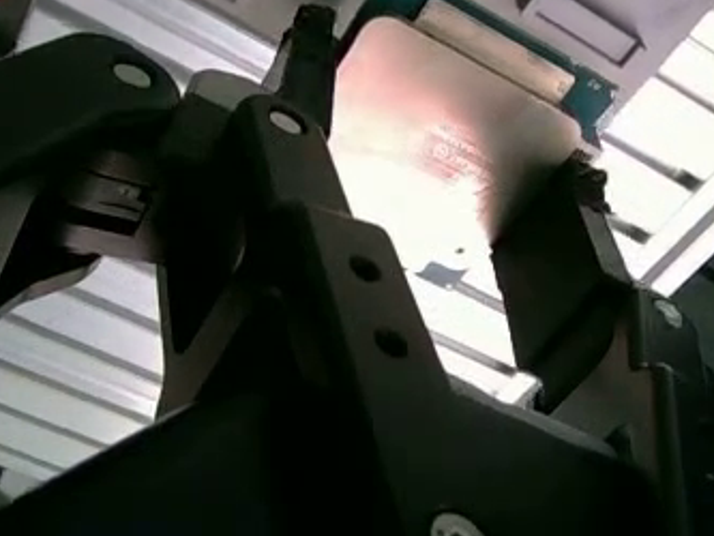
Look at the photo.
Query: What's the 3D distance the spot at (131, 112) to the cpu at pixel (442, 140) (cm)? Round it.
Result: 6 cm
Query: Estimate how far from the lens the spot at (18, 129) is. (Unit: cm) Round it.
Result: 9 cm
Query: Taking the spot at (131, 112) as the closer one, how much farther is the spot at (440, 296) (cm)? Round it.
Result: 39 cm
